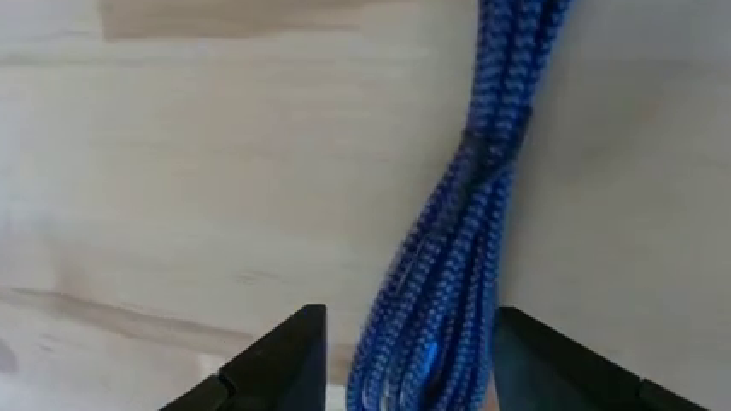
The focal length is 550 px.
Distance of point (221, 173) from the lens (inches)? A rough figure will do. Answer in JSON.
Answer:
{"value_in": 6}
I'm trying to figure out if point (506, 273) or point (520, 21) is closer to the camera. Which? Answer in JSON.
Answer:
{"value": "point (520, 21)"}
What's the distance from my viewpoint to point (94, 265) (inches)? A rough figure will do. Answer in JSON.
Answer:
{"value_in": 7}
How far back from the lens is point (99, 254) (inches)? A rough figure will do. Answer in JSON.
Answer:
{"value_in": 7}
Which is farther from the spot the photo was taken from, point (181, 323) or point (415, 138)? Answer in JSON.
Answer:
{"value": "point (181, 323)"}
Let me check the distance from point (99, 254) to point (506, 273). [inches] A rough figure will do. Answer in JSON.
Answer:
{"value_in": 5}
